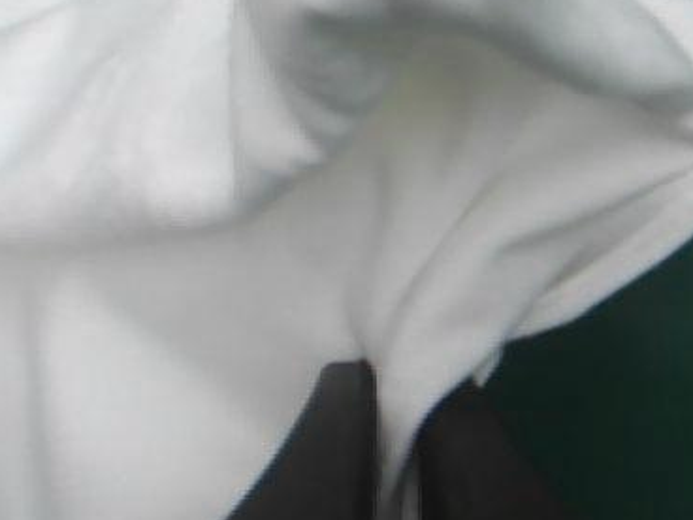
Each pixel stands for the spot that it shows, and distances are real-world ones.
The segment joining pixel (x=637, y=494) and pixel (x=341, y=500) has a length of 3.1 inches.
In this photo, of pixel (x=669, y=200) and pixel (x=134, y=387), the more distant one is pixel (x=134, y=387).
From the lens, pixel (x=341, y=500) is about 3.4 inches away.
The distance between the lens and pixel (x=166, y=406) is 6.5 inches.
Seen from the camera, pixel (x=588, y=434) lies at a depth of 6.0 inches.
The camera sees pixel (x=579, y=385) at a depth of 6.0 inches.
